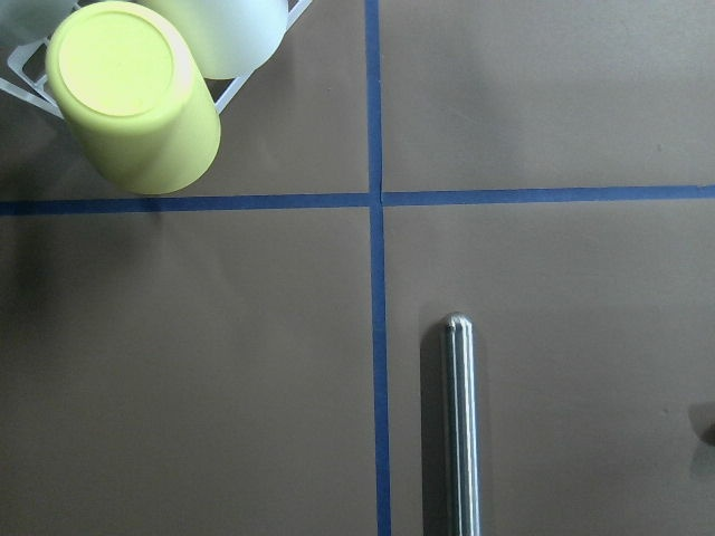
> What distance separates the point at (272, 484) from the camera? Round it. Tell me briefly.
About 36 centimeters.
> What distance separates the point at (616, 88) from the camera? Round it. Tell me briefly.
About 37 centimeters.
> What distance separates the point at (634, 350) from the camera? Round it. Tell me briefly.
About 37 centimeters.
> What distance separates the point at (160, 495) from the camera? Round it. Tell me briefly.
About 36 centimeters.
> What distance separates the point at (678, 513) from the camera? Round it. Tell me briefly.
About 37 centimeters.
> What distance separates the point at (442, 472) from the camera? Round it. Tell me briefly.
About 37 centimeters.
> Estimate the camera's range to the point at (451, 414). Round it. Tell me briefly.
36 centimeters from the camera.
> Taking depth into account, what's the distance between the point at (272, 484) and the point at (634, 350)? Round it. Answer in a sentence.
I get 27 centimeters.
